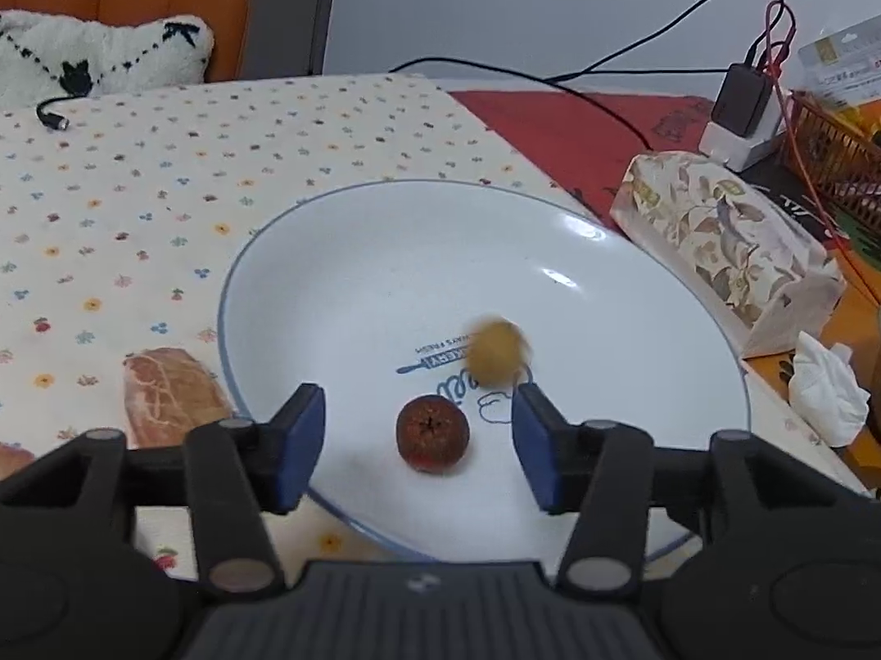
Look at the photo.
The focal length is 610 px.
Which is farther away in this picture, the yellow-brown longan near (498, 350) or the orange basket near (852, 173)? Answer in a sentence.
Of the yellow-brown longan near (498, 350) and the orange basket near (852, 173), the more remote from the camera is the orange basket.

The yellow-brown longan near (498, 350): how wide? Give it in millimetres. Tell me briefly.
The yellow-brown longan near (498, 350) is approximately 23 mm in width.

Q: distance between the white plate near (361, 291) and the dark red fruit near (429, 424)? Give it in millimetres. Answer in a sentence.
As the crow flies, the white plate near (361, 291) to the dark red fruit near (429, 424) is 84 mm.

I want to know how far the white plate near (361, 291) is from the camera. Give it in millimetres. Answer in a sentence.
The white plate near (361, 291) has a depth from the camera of 262 mm.

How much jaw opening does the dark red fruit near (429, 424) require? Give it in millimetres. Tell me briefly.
The dark red fruit near (429, 424) measures 24 mm across.

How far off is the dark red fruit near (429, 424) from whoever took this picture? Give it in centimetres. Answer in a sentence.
The range from the camera to the dark red fruit near (429, 424) is 19 cm.

